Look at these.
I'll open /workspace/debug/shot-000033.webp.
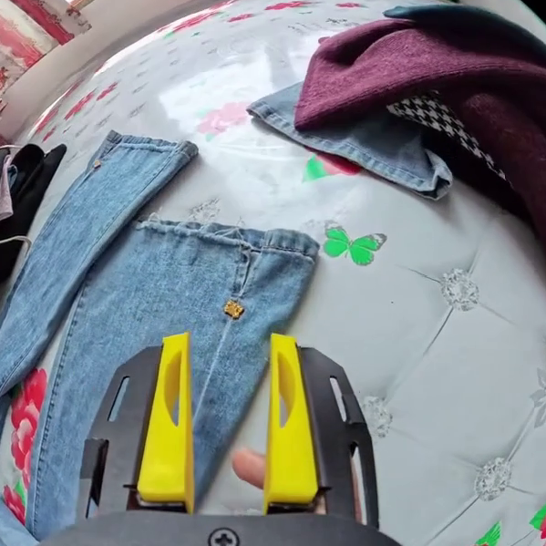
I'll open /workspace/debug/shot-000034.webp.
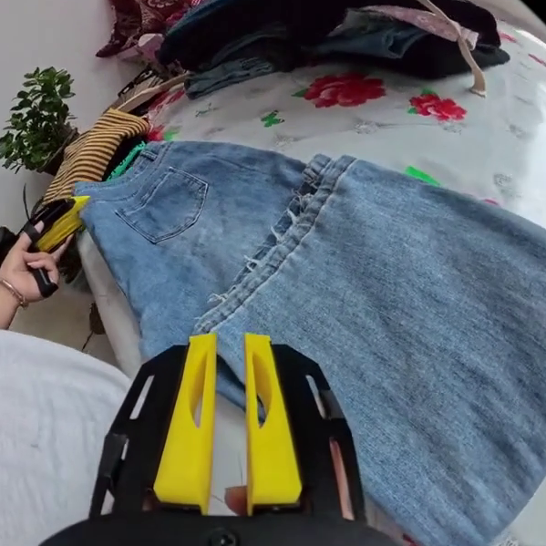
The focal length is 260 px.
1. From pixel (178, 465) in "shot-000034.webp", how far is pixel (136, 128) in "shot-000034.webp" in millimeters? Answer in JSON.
{"result_mm": 844}
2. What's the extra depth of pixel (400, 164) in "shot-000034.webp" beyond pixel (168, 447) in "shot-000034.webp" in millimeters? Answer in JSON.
{"result_mm": 267}
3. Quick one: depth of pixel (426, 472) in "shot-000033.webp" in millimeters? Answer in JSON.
{"result_mm": 143}
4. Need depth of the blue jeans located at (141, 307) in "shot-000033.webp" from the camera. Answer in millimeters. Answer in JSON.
{"result_mm": 254}
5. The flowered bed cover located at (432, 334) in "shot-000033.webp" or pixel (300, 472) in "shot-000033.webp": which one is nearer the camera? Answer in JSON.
{"result": "pixel (300, 472) in \"shot-000033.webp\""}
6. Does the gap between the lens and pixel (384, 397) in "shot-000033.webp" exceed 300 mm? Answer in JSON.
{"result": false}
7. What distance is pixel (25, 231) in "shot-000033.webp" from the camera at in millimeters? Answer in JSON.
{"result_mm": 432}
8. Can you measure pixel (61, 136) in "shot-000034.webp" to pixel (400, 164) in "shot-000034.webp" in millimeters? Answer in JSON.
{"result_mm": 1172}
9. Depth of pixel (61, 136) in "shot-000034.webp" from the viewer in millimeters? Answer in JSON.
{"result_mm": 770}
